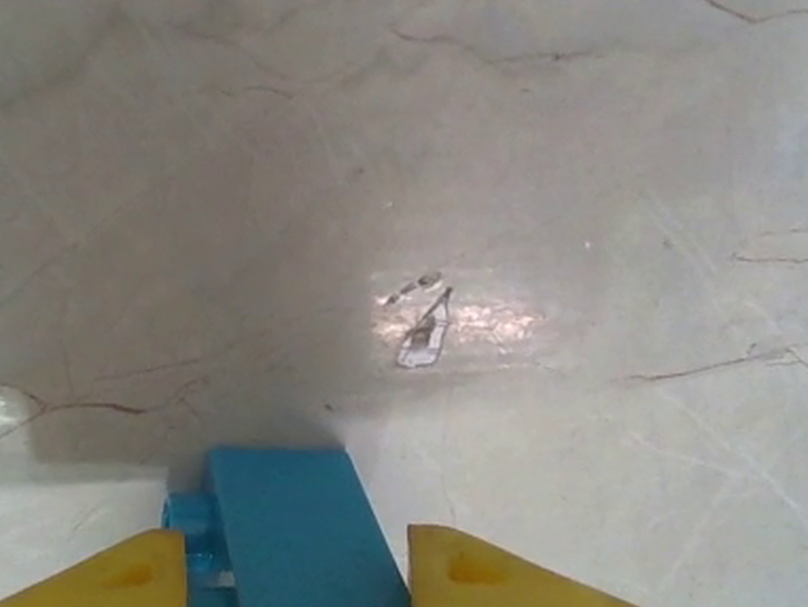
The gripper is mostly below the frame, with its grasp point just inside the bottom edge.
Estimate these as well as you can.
the blue lego separation from fingertips = 0.009 m
